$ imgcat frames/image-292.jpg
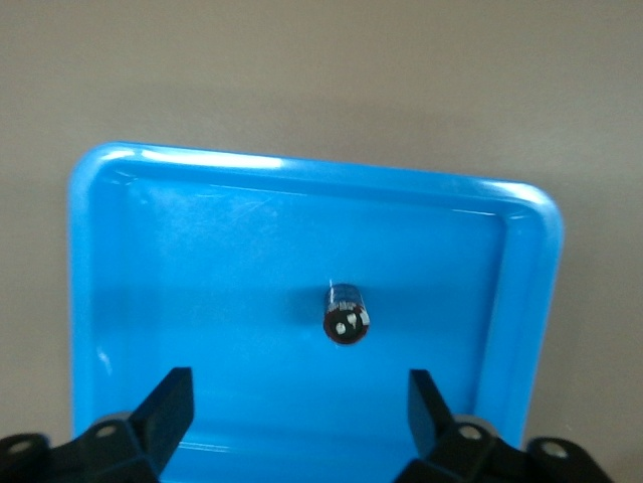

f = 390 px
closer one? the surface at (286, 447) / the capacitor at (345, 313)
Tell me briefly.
The capacitor at (345, 313).
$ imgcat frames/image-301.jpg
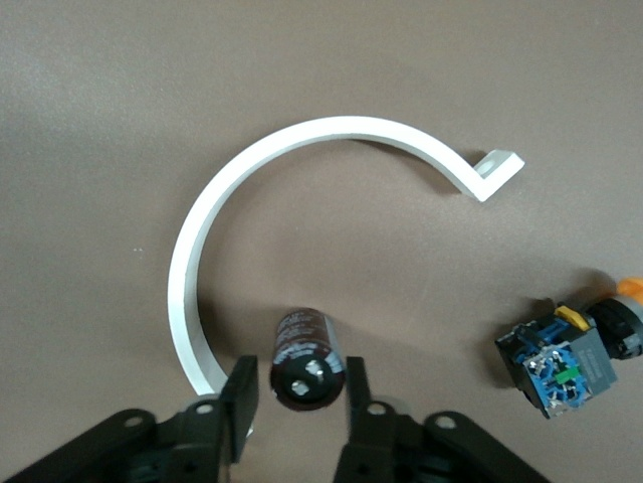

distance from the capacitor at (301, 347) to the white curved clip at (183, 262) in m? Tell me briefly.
0.062 m or so.
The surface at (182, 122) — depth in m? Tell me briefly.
Close to 0.176 m.
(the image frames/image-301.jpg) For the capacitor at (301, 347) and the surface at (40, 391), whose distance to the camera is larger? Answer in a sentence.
The surface at (40, 391) is the farther one.
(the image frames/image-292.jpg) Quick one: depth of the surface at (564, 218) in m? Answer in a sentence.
It's 0.291 m away.
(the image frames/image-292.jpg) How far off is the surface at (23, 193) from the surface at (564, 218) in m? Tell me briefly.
Roughly 0.403 m.
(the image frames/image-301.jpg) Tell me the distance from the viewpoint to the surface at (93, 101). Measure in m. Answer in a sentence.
It's roughly 0.172 m from the lens.
